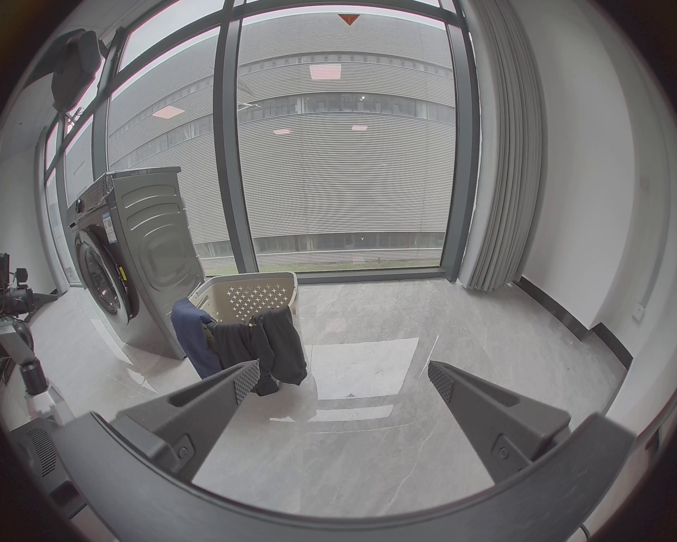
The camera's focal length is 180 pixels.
What's the z-distance of the basket at 246,296 from the camera? Use a full sentence.
Looking through the camera, the basket at 246,296 is about 701 mm away.
Which is further into the scene, the spot at pixel 474,289 or the spot at pixel 292,318? Use a full sentence.
Checking the spot at pixel 474,289 against the spot at pixel 292,318, the farther from the camera turns out to be the spot at pixel 474,289.
Range to the spot at pixel 331,273? Use a full sentence.
The camera is separated from the spot at pixel 331,273 by 1297 mm.
From the basket at 246,296, how far is the spot at pixel 218,287? Use a full sentence.
The real-world distance between the basket at 246,296 and the spot at pixel 218,287 is approximately 122 mm.
Which of these is closer to the viewer: the spot at pixel 201,292 or the spot at pixel 329,163? Use a full sentence.
For the spot at pixel 201,292 versus the spot at pixel 329,163, closer to the camera is the spot at pixel 201,292.
Give me the depth of the spot at pixel 218,287. Use a full sentence.
Seen from the camera, the spot at pixel 218,287 lies at a depth of 656 mm.
